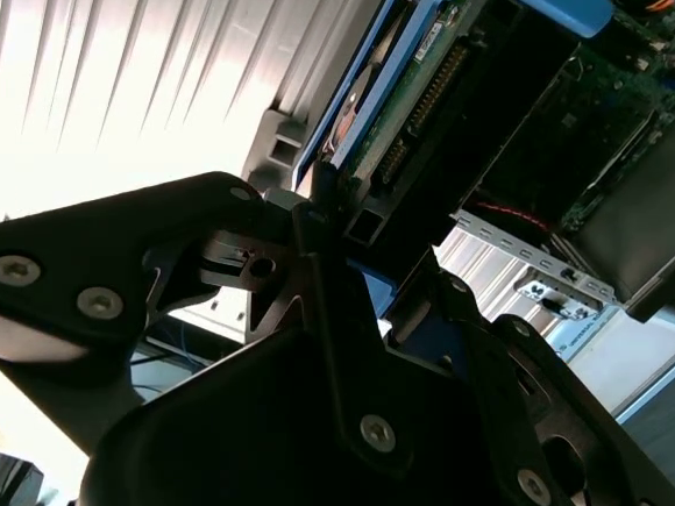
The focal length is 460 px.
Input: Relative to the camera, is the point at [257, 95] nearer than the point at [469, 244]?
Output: yes
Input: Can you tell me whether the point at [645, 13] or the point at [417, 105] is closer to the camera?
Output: point at [417, 105]
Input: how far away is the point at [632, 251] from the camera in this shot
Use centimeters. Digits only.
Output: 47.1
